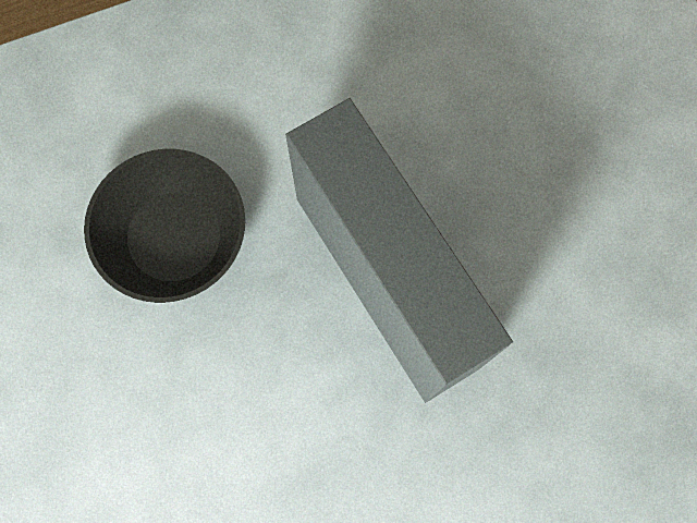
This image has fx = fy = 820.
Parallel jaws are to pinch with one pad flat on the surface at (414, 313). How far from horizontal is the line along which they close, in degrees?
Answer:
90 deg.
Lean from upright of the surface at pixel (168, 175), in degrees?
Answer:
35 deg.
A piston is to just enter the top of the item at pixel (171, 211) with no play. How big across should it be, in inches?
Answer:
4in.
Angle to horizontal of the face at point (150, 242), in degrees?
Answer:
0 deg.
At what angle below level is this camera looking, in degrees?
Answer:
75 deg.
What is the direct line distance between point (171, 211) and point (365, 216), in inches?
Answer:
7in.
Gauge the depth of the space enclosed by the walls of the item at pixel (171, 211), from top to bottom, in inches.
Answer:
1in.
